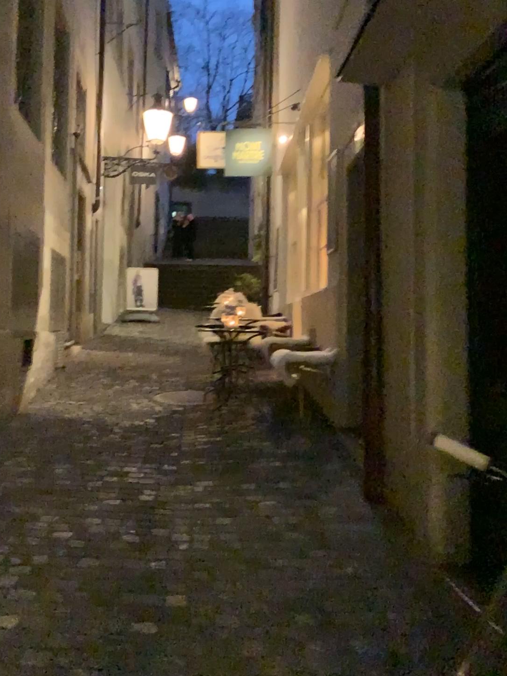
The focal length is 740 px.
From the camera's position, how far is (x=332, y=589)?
9.80ft

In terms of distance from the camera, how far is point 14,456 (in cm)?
454

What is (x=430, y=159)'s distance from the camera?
346cm

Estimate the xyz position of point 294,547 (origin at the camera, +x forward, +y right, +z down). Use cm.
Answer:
(341, 18, 95)

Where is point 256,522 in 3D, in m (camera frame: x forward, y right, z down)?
(3.71, 0.01, 0.91)

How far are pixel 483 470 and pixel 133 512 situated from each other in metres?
2.48

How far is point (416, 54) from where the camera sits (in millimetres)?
3342

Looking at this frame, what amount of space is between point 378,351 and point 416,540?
46.8 inches

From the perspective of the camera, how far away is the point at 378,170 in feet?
13.8

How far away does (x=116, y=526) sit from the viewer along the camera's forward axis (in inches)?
140

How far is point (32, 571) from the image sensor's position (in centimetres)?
298

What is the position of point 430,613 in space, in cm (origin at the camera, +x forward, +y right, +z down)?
(279, 65, 101)

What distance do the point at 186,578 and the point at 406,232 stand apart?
1.99 m

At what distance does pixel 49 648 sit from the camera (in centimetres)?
243

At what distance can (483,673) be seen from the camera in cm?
182
